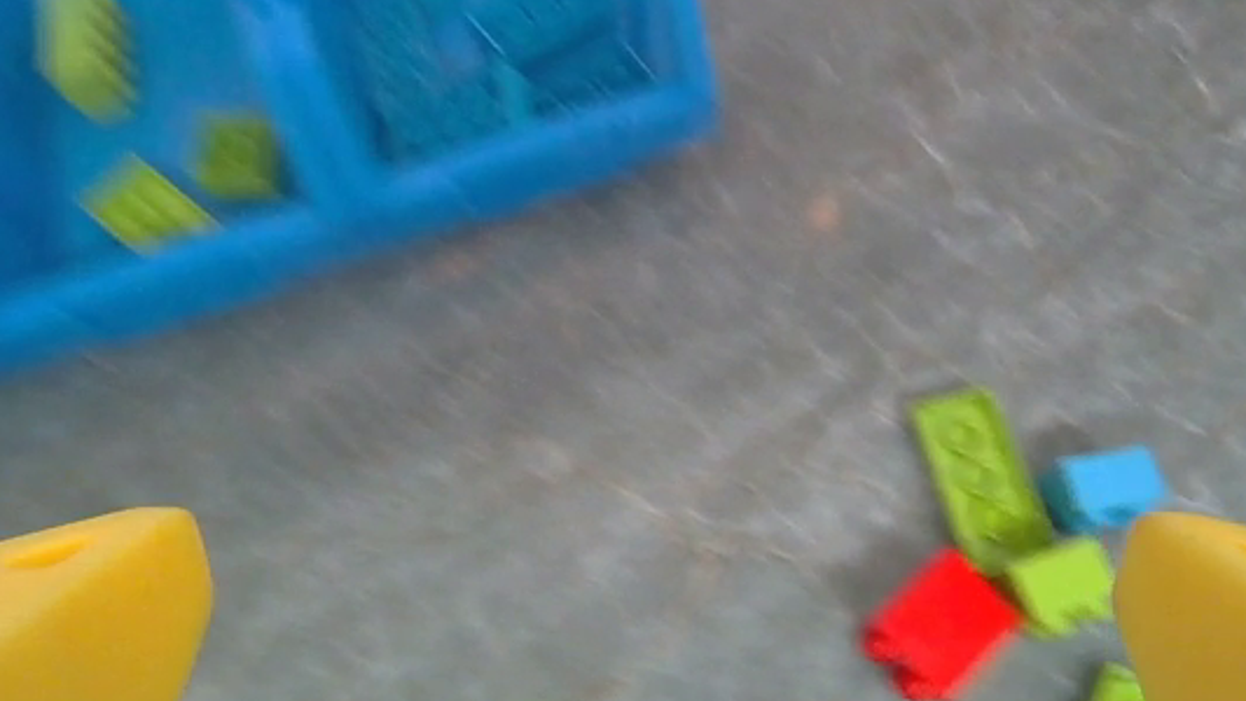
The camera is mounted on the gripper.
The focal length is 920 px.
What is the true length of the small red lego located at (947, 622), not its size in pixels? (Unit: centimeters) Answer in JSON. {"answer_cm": 4.6}
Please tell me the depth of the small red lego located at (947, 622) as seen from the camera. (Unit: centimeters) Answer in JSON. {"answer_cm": 30.2}
